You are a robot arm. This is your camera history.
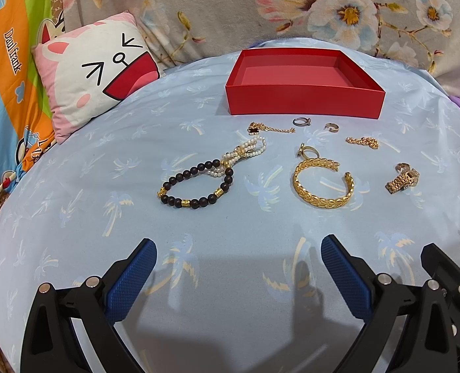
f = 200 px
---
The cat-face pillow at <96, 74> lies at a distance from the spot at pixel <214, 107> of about 344 mm.
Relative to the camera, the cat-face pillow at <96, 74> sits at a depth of 364 mm.
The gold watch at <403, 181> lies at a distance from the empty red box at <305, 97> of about 170 mm.
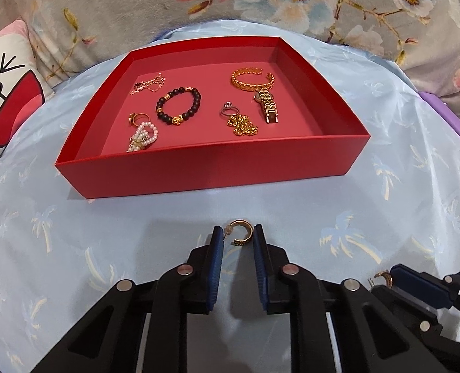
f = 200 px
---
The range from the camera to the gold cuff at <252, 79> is 250 mm.
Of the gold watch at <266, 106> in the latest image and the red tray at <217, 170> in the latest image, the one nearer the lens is the red tray.
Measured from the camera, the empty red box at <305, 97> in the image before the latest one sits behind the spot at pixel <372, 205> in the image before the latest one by 99 mm.
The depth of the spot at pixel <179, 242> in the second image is 127 mm.
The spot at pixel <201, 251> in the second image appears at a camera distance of 96 mm.
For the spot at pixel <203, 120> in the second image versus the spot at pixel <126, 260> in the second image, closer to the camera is the spot at pixel <126, 260> in the second image.
